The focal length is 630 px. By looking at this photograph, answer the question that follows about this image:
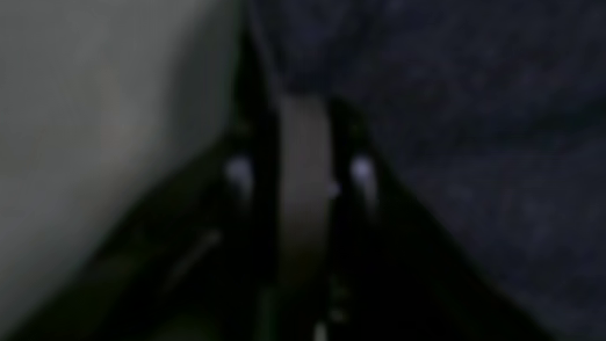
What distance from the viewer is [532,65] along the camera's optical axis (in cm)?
14.8

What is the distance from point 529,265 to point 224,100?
77 millimetres

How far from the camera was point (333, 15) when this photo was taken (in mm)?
134

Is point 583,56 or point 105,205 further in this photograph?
point 583,56

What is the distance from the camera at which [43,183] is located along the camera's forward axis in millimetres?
116

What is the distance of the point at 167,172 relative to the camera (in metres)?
0.12

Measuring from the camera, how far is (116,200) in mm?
119

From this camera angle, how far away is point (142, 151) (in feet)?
0.40

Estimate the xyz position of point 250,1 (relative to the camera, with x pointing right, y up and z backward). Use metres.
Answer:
(-0.011, 0.035, -0.129)

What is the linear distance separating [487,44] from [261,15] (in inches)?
2.07

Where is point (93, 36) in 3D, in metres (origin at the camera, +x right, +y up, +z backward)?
(-0.041, 0.026, -0.122)

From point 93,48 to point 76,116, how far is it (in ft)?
0.05

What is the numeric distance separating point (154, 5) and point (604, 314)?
4.72 inches

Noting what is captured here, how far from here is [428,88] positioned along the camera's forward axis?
140 mm

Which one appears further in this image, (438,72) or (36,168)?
(438,72)

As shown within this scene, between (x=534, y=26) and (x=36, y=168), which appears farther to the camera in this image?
(x=534, y=26)

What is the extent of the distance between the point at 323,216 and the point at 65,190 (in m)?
0.05

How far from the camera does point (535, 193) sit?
5.75 inches

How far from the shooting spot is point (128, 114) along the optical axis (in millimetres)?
122

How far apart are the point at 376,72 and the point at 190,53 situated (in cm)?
4.0

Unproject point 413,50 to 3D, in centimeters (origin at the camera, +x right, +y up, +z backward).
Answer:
(2.4, 2.6, -14.0)
